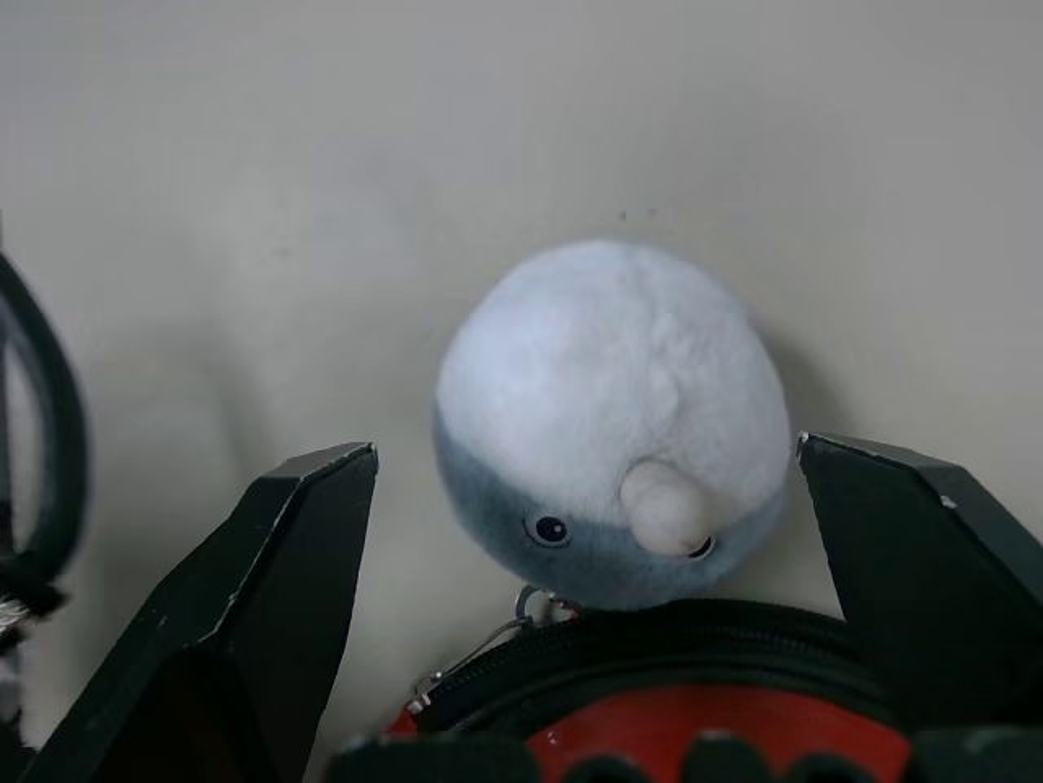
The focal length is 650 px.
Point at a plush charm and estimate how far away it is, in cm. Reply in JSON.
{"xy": [613, 415], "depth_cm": 11.8}
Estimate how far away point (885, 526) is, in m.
0.08
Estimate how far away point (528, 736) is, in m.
0.15
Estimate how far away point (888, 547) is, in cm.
8.1
